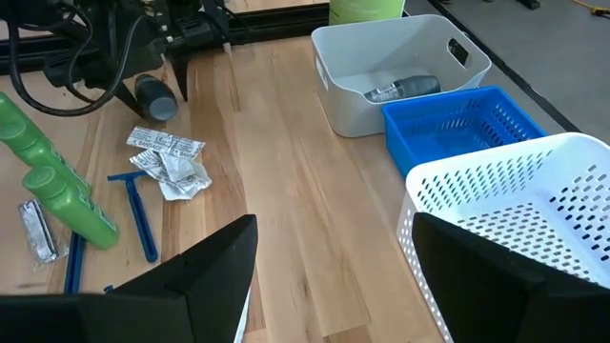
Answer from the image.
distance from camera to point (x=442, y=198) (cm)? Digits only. 30.1
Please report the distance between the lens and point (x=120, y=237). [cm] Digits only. 30.8
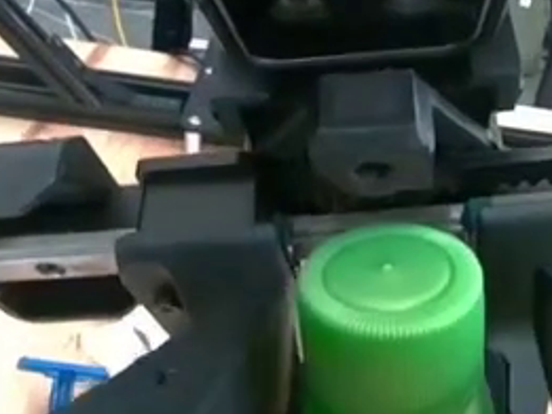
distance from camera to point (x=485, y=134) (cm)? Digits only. 13.5
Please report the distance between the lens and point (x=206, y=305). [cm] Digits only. 12.7
